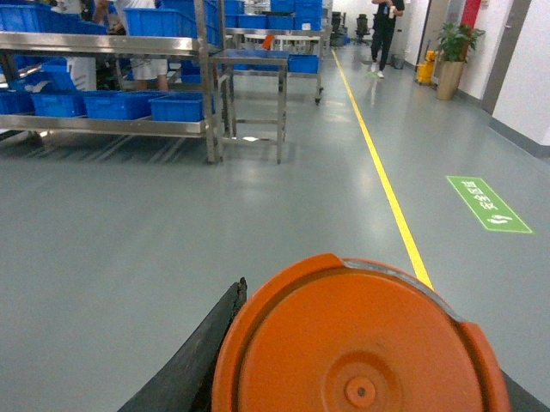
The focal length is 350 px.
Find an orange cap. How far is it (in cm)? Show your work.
Pixel: (351, 343)
Edges: (228, 332), (483, 332)
Span in pixels = 483 - 228 = 255 px
Real span ≈ 5.3 cm
Depth = focal length × real span / span in pixels = 350 × 5.3 / 255 = 7.3 cm
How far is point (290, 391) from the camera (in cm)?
6.8
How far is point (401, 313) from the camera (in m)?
0.07
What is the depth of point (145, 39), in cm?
219.3
